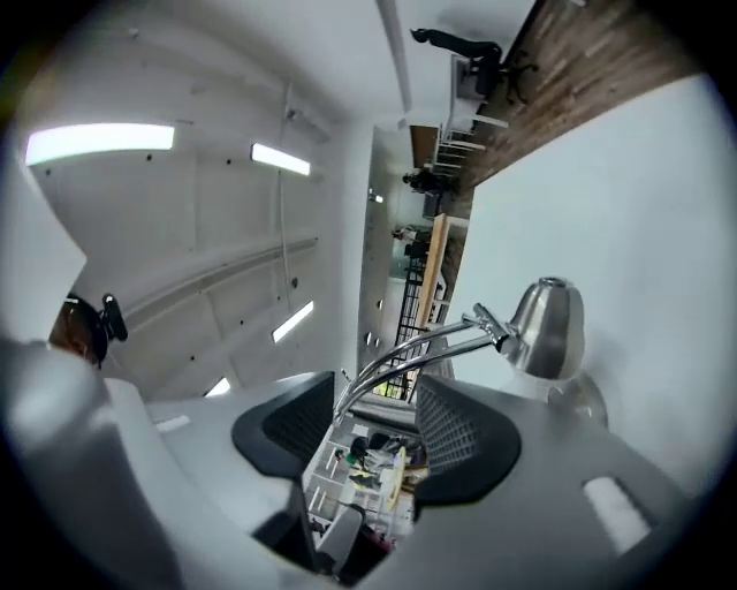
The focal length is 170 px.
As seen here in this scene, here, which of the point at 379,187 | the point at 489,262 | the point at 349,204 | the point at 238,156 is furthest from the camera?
the point at 379,187

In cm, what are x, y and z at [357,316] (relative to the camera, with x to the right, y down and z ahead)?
(-43.2, 74.2, 467.3)

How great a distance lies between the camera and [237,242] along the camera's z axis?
6.925ft

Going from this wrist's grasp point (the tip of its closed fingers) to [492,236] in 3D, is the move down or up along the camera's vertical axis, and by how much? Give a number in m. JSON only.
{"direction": "up", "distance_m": 0.203}

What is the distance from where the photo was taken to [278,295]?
341.6cm

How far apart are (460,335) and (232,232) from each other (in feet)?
9.41

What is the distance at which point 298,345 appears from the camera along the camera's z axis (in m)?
4.62

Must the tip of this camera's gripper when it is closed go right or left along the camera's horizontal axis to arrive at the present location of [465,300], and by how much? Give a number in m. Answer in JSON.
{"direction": "right", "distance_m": 0.347}

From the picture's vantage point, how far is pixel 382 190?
4.63 metres

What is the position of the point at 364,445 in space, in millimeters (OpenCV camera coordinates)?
(-99, 1740, 1539)

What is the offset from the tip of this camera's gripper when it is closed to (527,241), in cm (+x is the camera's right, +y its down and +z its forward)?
(30.7, -14.6, 15.7)

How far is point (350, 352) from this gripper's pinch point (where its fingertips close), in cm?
551.1

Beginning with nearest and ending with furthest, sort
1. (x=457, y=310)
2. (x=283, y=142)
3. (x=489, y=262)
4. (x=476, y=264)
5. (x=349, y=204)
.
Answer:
(x=489, y=262) → (x=476, y=264) → (x=457, y=310) → (x=283, y=142) → (x=349, y=204)

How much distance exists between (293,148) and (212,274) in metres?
2.53

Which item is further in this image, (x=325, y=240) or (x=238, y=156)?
(x=325, y=240)

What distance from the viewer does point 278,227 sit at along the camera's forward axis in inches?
111.58

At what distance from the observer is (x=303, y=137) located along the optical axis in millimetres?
2542

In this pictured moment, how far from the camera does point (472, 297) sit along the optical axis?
0.53m

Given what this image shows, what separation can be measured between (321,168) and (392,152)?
2248 millimetres

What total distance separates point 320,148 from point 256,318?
3.84 meters

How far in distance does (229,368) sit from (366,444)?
100.38 inches

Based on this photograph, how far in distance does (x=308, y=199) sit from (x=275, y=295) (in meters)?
2.17

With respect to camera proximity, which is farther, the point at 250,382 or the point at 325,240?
the point at 325,240

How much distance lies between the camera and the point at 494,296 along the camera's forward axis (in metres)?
0.39

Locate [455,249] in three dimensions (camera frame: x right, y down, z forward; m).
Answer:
(1.764, -0.854, 3.473)

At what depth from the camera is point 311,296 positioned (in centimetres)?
460.0

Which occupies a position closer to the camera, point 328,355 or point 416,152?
point 416,152
